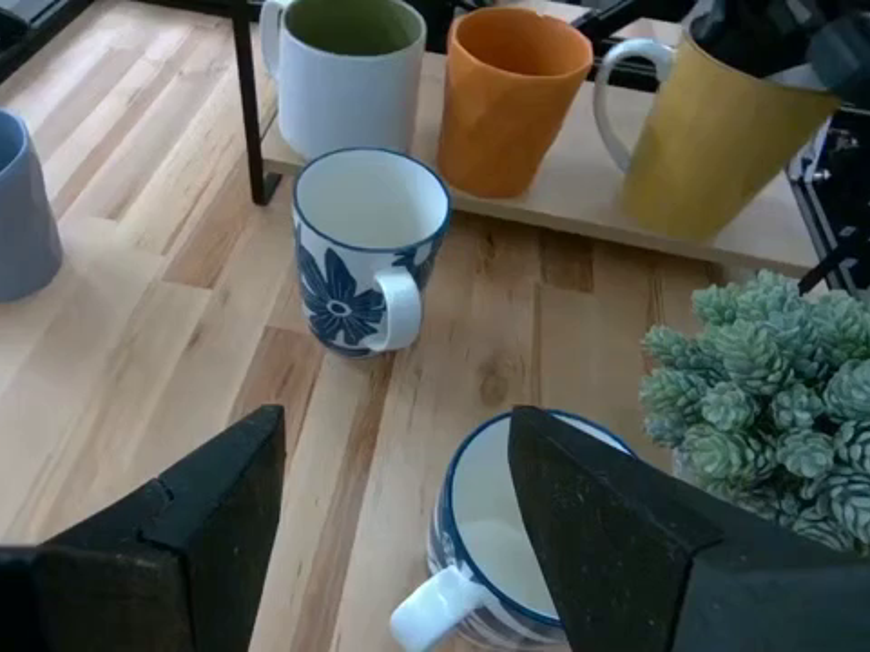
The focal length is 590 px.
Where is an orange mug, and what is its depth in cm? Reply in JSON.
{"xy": [502, 125], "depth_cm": 36.9}
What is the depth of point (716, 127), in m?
0.341
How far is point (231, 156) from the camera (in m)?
0.500
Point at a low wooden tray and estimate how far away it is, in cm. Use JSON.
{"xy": [568, 201], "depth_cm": 42.5}
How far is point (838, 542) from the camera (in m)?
0.237
